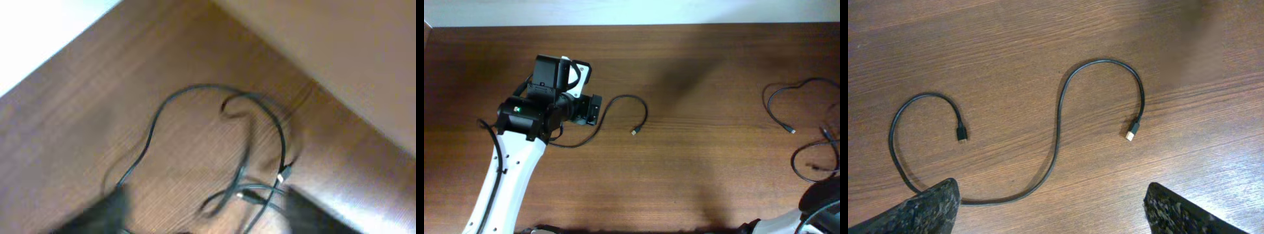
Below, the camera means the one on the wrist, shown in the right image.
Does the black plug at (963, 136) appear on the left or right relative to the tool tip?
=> Left, no doubt.
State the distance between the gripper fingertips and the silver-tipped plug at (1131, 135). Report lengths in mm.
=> The gap is 268 millimetres.
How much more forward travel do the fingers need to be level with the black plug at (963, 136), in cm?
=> About 21.9 centimetres along the axis.
